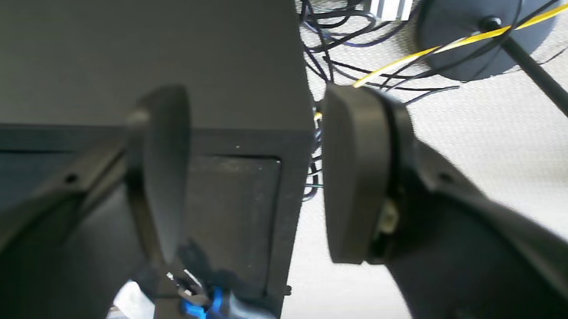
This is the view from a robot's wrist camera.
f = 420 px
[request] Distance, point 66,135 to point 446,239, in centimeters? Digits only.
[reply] 16.9
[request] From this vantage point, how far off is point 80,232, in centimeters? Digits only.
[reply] 7.7
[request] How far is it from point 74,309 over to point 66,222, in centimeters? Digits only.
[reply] 1.7
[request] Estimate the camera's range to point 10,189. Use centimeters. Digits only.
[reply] 20.8
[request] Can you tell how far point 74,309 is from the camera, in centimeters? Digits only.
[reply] 7.7
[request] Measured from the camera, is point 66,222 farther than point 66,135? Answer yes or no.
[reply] No.
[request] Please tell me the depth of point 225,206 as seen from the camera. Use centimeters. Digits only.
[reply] 22.4
